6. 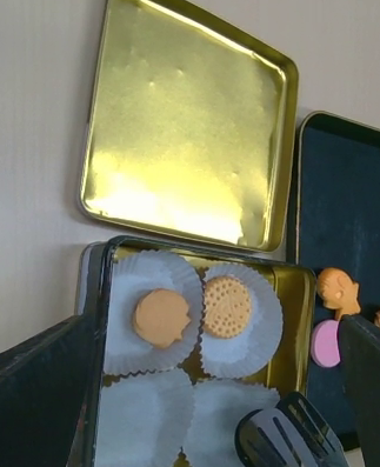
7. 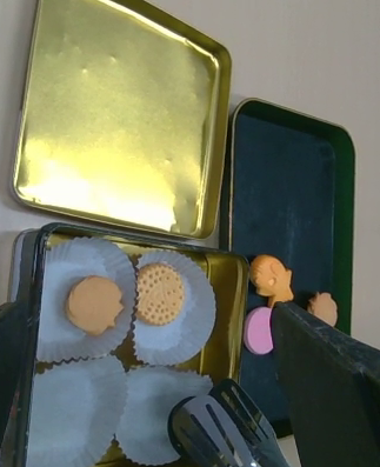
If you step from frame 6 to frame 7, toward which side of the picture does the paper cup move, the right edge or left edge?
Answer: left edge
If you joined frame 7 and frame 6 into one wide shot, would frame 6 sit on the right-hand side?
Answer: no
